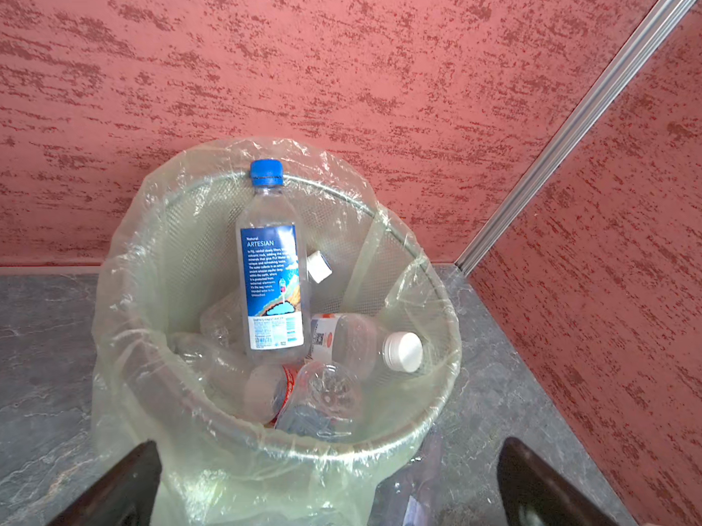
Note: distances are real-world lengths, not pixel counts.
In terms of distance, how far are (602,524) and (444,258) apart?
0.88 metres

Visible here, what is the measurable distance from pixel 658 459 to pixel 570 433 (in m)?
0.13

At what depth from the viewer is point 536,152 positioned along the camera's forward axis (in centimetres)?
75.5

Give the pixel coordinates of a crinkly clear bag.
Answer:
(224, 488)

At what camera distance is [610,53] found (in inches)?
25.00

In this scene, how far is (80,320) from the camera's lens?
1.462 feet

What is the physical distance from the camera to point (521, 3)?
0.49 meters

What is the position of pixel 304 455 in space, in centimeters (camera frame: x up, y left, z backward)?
(-9.3, 2.4, -17.6)

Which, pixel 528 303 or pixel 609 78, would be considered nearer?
pixel 609 78

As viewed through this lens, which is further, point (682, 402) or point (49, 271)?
point (682, 402)

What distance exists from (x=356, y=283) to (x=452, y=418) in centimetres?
34.1

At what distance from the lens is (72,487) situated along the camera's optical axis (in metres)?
0.34

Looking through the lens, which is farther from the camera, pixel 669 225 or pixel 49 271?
pixel 669 225

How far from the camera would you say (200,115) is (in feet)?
1.40

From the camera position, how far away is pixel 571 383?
746 millimetres

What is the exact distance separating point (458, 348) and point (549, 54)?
54.1 centimetres

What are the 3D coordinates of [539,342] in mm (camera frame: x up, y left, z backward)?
(-168, -421, -804)

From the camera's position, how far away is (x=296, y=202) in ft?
1.19
